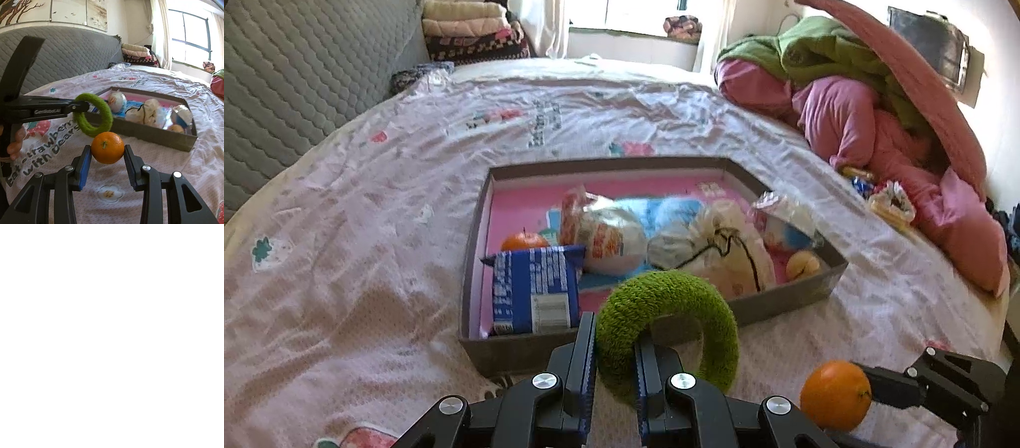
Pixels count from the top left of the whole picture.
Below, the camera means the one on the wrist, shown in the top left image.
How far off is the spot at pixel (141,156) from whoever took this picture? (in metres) 0.158 metres.
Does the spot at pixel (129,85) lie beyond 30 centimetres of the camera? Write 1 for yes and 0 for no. 1
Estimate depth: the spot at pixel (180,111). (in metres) 0.191 metres.
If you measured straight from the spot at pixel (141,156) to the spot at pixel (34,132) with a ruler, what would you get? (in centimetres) 24.9 centimetres.
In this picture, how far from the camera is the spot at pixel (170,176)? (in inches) 2.5 inches.
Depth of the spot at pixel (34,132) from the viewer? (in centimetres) 21.0 centimetres.
